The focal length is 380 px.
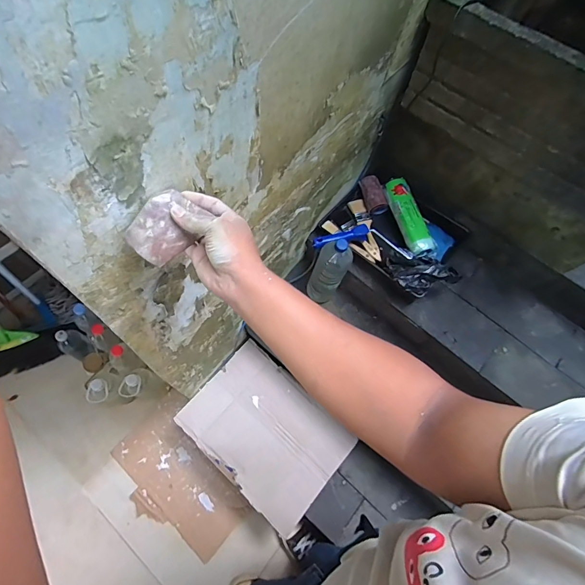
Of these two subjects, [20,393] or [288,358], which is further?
[20,393]

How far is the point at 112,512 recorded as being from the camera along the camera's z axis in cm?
123.1

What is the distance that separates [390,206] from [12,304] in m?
1.269

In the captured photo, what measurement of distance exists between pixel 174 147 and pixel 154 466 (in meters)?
1.212

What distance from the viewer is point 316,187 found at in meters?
0.886

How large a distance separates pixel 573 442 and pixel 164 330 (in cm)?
61.5

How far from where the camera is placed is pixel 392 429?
0.387 m

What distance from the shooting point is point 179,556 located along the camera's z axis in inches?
48.24

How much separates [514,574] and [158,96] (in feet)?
1.426

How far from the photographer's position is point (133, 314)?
1.893 feet

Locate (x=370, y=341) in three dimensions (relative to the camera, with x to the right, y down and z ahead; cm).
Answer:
(8.2, 5.0, 41.3)

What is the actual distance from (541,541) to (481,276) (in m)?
1.022

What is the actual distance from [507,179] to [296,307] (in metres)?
0.769

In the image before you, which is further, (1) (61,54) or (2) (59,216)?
(2) (59,216)

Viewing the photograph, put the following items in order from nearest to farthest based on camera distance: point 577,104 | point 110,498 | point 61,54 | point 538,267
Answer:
point 61,54, point 577,104, point 538,267, point 110,498

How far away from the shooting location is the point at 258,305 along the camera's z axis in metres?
0.409

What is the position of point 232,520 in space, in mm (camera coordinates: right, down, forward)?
(-198, 730, 1268)

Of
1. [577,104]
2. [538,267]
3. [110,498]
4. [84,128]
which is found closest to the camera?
[84,128]

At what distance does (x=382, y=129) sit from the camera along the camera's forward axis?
0.981m

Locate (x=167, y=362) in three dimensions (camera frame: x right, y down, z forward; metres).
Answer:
(-0.277, 0.150, 0.831)

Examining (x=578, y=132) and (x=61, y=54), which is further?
(x=578, y=132)

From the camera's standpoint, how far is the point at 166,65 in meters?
0.326

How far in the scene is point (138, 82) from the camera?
0.313m
